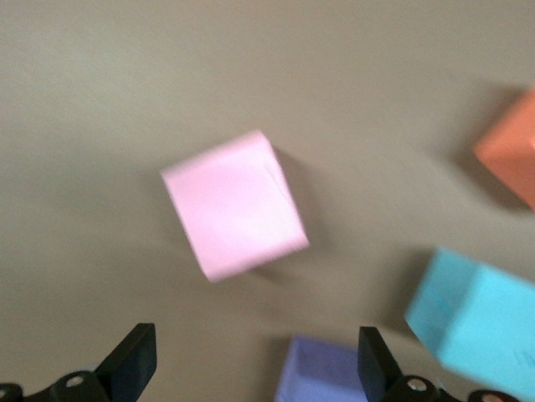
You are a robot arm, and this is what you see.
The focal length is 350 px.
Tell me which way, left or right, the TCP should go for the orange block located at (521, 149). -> Right.
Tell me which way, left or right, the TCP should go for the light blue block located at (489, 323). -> Right.
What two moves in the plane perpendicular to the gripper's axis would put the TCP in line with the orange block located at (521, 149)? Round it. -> Right by 14cm, then up by 10cm.
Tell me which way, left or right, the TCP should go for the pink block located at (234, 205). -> Left.
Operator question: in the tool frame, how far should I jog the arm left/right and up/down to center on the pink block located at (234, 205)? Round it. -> Left by 1cm, then up by 6cm.
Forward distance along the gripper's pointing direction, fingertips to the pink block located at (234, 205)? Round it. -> About 3cm.
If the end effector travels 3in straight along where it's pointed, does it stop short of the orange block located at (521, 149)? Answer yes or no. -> No.
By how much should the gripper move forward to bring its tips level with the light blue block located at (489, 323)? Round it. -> About 2cm.
